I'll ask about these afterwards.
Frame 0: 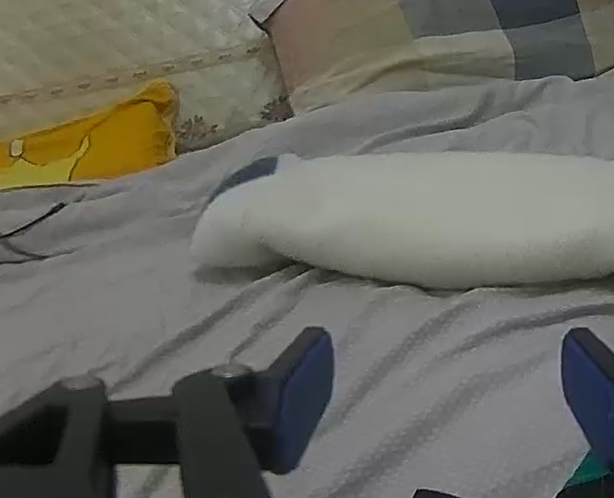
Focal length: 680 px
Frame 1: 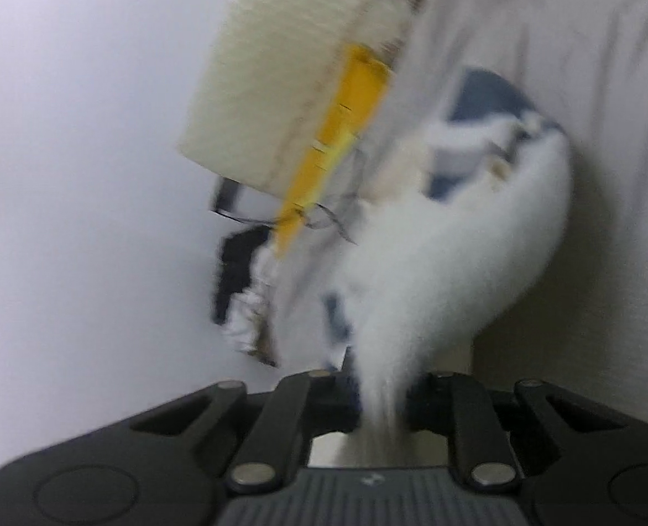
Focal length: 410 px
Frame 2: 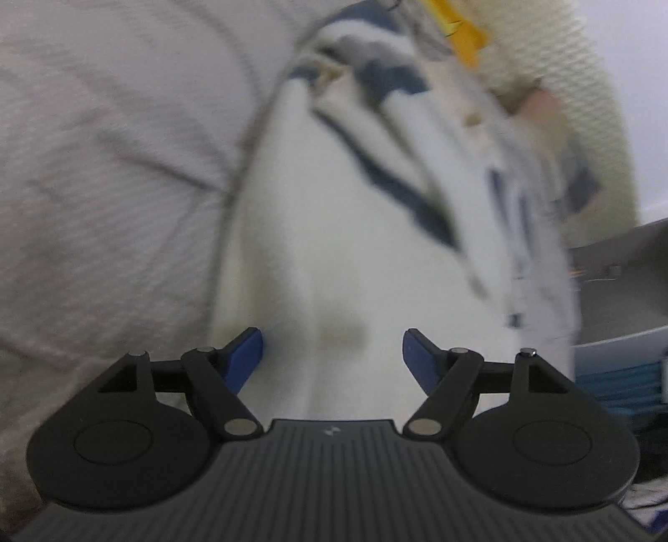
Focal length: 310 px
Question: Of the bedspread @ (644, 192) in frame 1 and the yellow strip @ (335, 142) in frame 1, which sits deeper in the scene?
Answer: the yellow strip

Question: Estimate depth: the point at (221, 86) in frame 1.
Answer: roughly 45.4 in

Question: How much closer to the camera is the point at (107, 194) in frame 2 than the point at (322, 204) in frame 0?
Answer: 20.2 in

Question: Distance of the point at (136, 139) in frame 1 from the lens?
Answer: roughly 53.6 in

